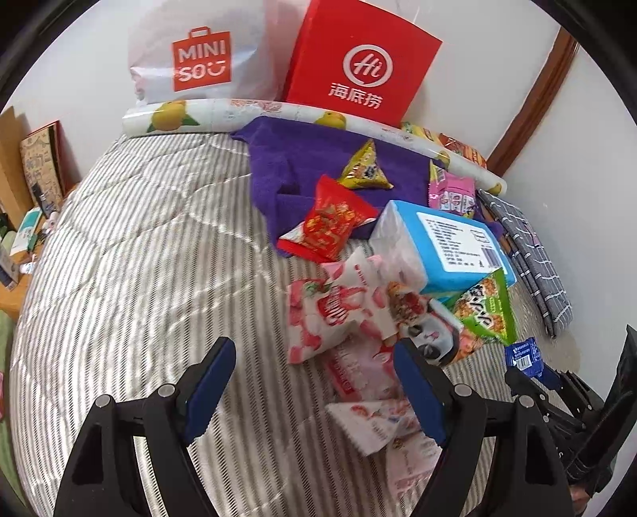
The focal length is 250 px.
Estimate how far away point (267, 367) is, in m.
0.151
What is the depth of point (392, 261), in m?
0.203
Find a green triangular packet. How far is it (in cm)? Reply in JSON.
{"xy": [488, 310], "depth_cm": 15.6}
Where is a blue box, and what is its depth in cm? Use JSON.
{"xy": [442, 242], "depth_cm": 18.5}
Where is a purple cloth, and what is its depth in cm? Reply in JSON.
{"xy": [303, 159], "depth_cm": 30.5}
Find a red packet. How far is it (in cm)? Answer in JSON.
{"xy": [331, 222], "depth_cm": 18.4}
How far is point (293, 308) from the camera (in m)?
0.175
